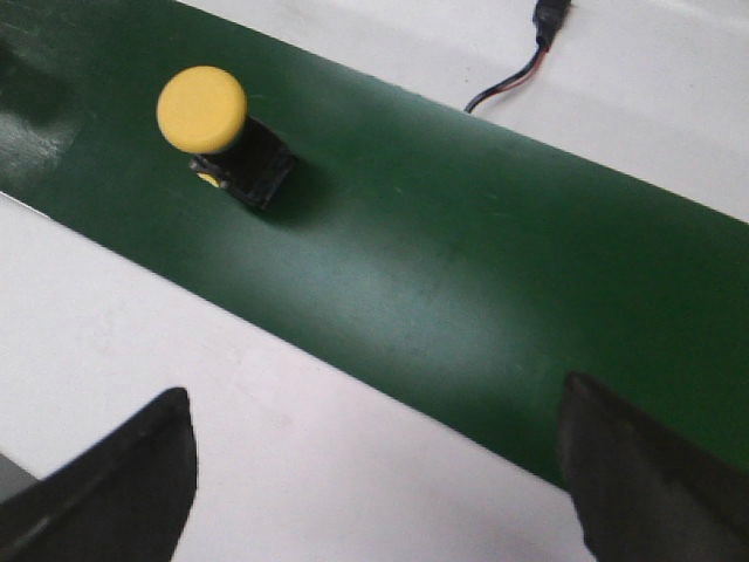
Question: In pixel coordinates where y counts downward from the top row, which of the green conveyor belt located at column 446, row 256 or the yellow button located at column 201, row 108 has the smaller y value?
[1] the green conveyor belt [2] the yellow button
Answer: [2] the yellow button

Question: A box must be placed so both the yellow button located at column 201, row 108 and the green conveyor belt located at column 446, row 256 are to its right in the image. Which one should it sit just beside, the green conveyor belt located at column 446, row 256 or the yellow button located at column 201, row 108?
[1] the green conveyor belt [2] the yellow button
Answer: [2] the yellow button

Question: Between saying the yellow button located at column 201, row 108 is on the photo's right and saying it is on the photo's left, which is the mistake, the first or the second?
[1] the second [2] the first
Answer: [2] the first

